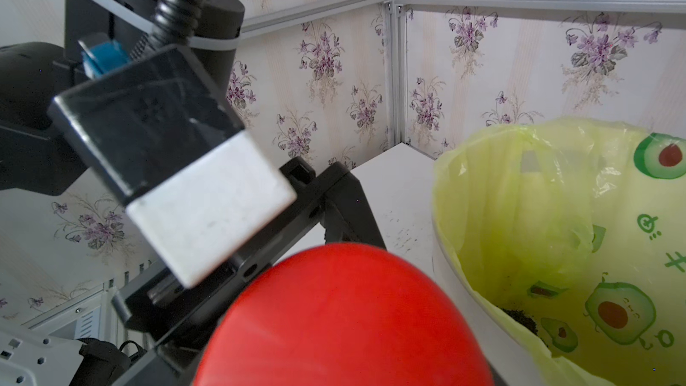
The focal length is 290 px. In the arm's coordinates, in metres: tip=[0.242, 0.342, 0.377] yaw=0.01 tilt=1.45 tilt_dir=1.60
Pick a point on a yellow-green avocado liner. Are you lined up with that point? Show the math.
Yellow-green avocado liner: at (509, 195)
Where the gripper would land if lowered straight down: (345, 338)
Error right in the picture ≈ 0.171 m
Error up in the picture ≈ 0.216 m
Picture right, in the arm's axes = (cos(yaw), sin(yaw)) = (cos(0.01), sin(0.01)) = (1.000, 0.010)
Picture up, in the arm's axes = (-sin(yaw), cos(yaw)) = (-0.010, 1.000)
Move = error right × picture right + error up × picture up = 0.171 × (1.000, 0.010) + 0.216 × (-0.010, 1.000) = (0.169, 0.218) m
New position = tip + move = (0.242, 0.342) + (0.169, 0.218) = (0.411, 0.560) m
Distance to move = √(0.169² + 0.218²) = 0.276 m
Lined up (within 0.02 m)? 0.276 ≥ 0.02, so no
